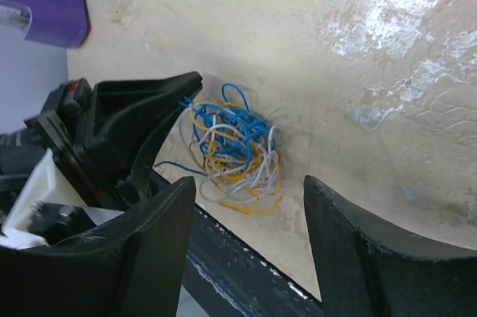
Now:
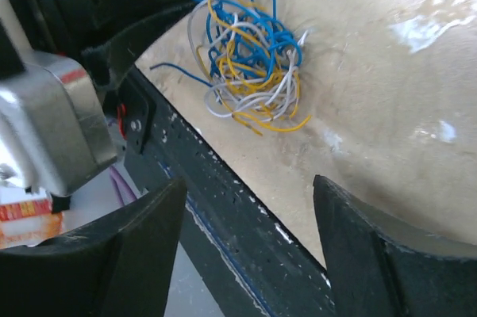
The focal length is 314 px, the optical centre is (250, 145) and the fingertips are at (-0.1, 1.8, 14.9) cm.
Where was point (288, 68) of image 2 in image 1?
[266, 153]
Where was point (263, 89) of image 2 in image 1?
[245, 175]
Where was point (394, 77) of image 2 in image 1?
[357, 153]
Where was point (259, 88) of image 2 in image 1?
[242, 175]
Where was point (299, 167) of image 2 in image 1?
[298, 231]
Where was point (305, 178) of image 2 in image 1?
[305, 241]
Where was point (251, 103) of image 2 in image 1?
[238, 188]
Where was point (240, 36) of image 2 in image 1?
[218, 135]
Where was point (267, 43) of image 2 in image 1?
[243, 135]
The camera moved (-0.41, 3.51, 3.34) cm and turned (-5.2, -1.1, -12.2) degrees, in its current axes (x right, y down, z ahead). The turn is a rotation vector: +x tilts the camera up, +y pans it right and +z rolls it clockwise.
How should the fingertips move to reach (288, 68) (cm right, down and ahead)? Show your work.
Match in image 1: (266, 153)
Lens distortion: small
Without the rotation = (266, 153) rotated by (5.2, 1.1, 12.2) degrees = (273, 129)
Disparity in y = 129 − 68 = 61 px
Pixels from centre = 129 − 145 = -16 px
Depth = (focal length × move down − pixels from centre × move ahead) / disparity = (314 × 3.51 − (-16) × 3.34) / 61 = (1102.14 − (-53.44)) / 61 = 1155.58 / 61 = 18.9 cm
Right of the camera = (x − centre x) × depth / focal length = (288 − 250) × 18.9 / 314 = 2.3 cm
Down from the camera = (y − centre y) × depth / focal length = (68 − 145) × 18.9 / 314 = -4.6 cm
Offset = (right, down, depth) − fingertips = (2.3, -4.6, 18.9) − (-0.1, 1.8, 14.9) = (2.4, -6.4, 4.0) cm
Between the fingers? no
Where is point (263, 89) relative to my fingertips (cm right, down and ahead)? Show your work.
Match in image 1: (245, 175)
Lens distortion: small
Without the rotation = (245, 175) rotated by (5.2, 1.1, 12.2) degrees = (248, 146)
Disparity in y = 146 − 89 = 57 px
Pixels from centre = 146 − 145 = 1 px
Depth = (focal length × move down − pixels from centre × move ahead) / disparity = (314 × 3.51 − 1 × 3.34) / 57 = (1102.14 − 3.34) / 57 = 1098.8 / 57 = 19.3 cm
Right of the camera = (x − centre x) × depth / focal length = (263 − 250) × 19.3 / 314 = 0.8 cm
Down from the camera = (y − centre y) × depth / focal length = (89 − 145) × 19.3 / 314 = -3.4 cm
Offset = (right, down, depth) − fingertips = (0.8, -3.4, 19.3) − (-0.1, 1.8, 14.9) = (0.9, -5.2, 4.4) cm
Between the fingers? no
